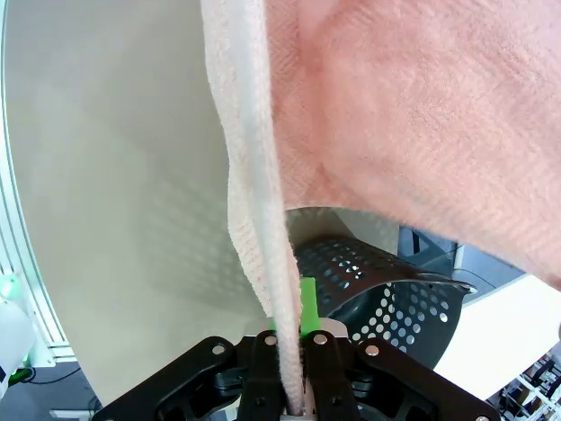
So how far away from us is the spot at x=180, y=214 in this picture?
(A) 30 centimetres
(B) 43 centimetres
(C) 62 centimetres
(D) 21 centimetres

(B) 43 centimetres

So how far away from us is the basket at x=372, y=282 in this picture?
(A) 19 centimetres
(B) 32 centimetres
(C) 7 centimetres
(D) 11 centimetres

(B) 32 centimetres

So how far away from us is the spot at x=183, y=125 in this picture?
(A) 83 centimetres
(B) 347 centimetres
(C) 40 centimetres
(D) 169 centimetres

(C) 40 centimetres

So how far away from us is the spot at x=186, y=109 in this picture?
(A) 40 centimetres
(B) 56 centimetres

(A) 40 centimetres

So how far away from us is the spot at x=145, y=353 in this picture?
(A) 216 centimetres
(B) 48 centimetres
(C) 131 centimetres
(D) 79 centimetres

(B) 48 centimetres

So how far away from us is the spot at x=50, y=271 in this picture?
(A) 40 centimetres
(B) 12 centimetres
(C) 22 centimetres
(D) 71 centimetres

(A) 40 centimetres

What distance separates the spot at x=160, y=107 from the camera?
(A) 39 centimetres
(B) 18 centimetres

(A) 39 centimetres

